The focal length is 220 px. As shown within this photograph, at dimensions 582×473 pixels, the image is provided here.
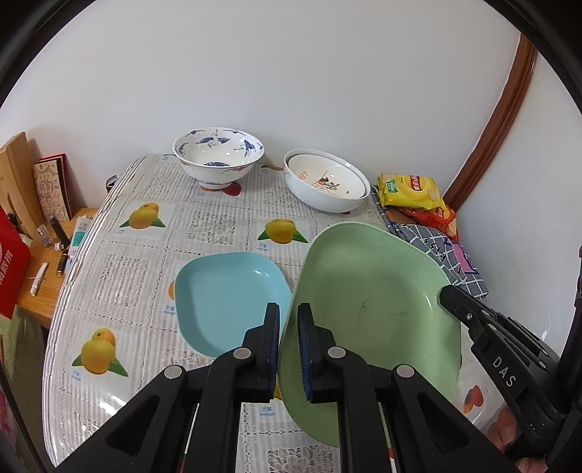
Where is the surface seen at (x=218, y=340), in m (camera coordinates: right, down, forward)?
(-0.082, 0.103, 0.244)

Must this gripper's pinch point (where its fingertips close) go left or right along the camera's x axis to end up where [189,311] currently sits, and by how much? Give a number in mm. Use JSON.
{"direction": "left", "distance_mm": 119}

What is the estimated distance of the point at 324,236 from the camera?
150 millimetres

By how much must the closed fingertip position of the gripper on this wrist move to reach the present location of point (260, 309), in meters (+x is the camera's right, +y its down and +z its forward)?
(-0.034, 0.037, 0.150)

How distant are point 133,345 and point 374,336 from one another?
0.866 feet

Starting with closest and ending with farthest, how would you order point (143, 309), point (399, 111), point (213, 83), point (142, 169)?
point (143, 309), point (213, 83), point (142, 169), point (399, 111)

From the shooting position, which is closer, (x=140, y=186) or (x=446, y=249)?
(x=140, y=186)

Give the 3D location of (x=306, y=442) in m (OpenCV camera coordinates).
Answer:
(0.023, 0.221, 0.192)

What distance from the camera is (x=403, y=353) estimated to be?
0.474 feet

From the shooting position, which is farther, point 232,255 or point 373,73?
point 373,73

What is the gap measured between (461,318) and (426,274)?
0.166 feet

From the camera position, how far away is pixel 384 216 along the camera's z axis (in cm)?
51.3

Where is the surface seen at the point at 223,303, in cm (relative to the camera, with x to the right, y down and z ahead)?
(-8.2, 6.4, 27.3)

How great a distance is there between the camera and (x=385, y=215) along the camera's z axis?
0.51 m

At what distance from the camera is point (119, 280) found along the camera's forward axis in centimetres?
25.1

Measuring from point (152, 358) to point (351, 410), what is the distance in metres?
0.25

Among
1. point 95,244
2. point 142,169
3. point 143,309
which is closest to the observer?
point 143,309

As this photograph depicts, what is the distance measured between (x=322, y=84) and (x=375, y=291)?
46.2 cm

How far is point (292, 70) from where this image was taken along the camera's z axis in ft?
1.18

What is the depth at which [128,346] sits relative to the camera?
0.20 metres

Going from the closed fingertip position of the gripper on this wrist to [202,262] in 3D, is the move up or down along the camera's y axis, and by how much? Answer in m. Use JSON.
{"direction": "up", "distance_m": 0.023}

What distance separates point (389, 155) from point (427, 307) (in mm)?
522

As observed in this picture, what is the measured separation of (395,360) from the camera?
0.14 m

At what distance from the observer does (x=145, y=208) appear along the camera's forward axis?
339 mm

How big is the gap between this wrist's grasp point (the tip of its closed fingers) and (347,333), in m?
0.05

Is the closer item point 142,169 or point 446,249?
point 142,169

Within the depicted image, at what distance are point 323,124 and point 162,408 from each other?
562 millimetres
